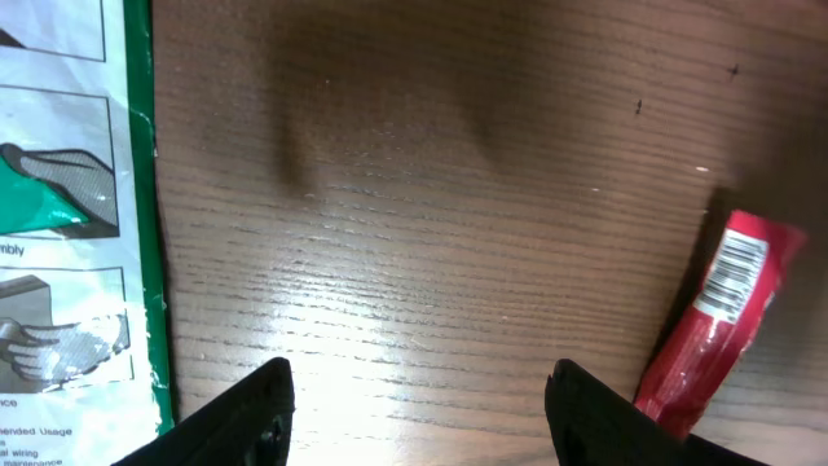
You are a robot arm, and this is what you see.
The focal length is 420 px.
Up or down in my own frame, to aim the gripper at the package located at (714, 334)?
Down.

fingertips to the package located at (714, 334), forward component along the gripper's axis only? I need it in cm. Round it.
6 centimetres.

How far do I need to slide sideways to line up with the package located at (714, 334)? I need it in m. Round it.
Right by 0.12 metres.

